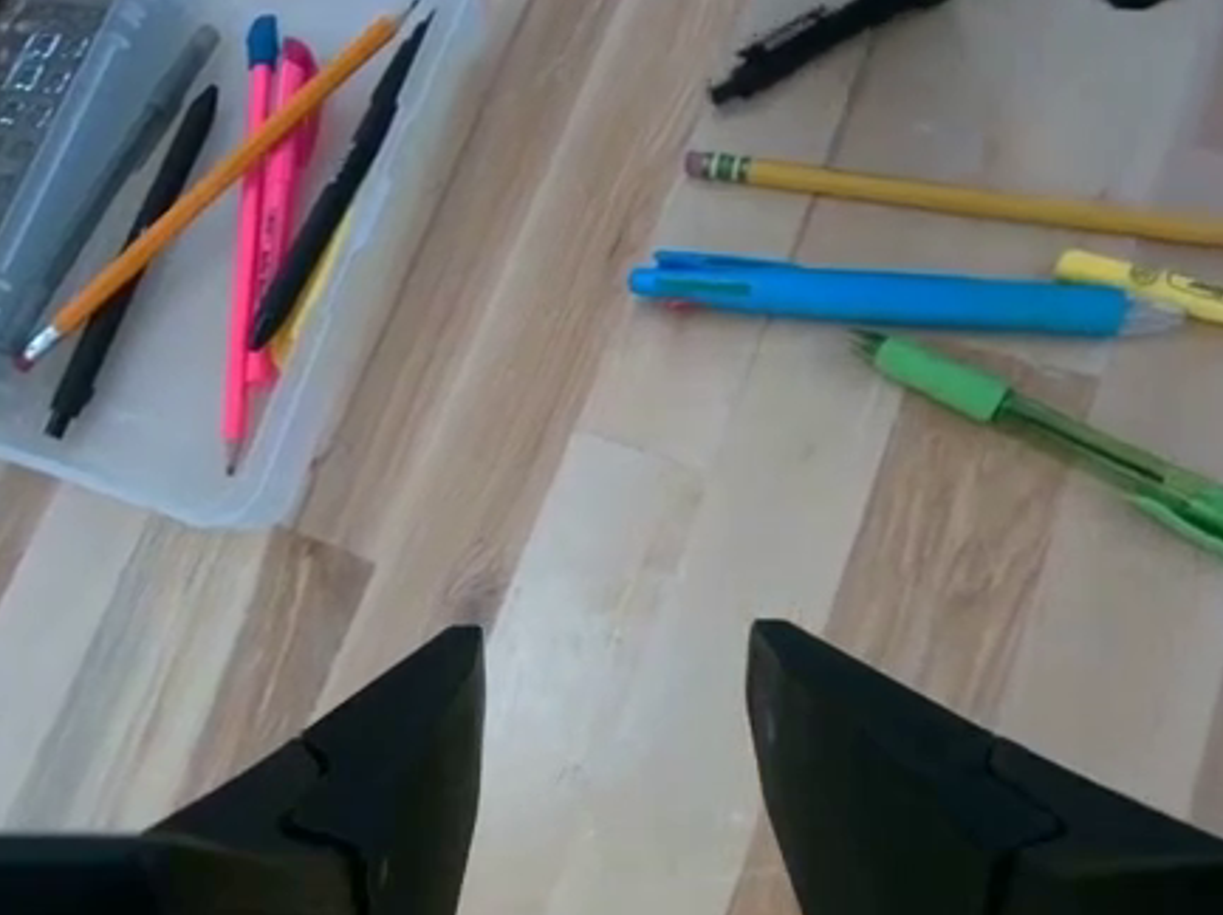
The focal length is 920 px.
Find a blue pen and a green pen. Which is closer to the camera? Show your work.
Blue pen: pixel (696, 278), depth ≈ 27.1 cm
Green pen: pixel (1218, 515), depth ≈ 22.1 cm
Compare the depths: 22.1 < 27.1
Closer: green pen
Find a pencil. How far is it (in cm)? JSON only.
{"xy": [1086, 216], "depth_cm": 25.3}
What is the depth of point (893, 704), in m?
0.082
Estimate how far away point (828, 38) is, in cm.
29.3
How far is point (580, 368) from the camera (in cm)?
28.6
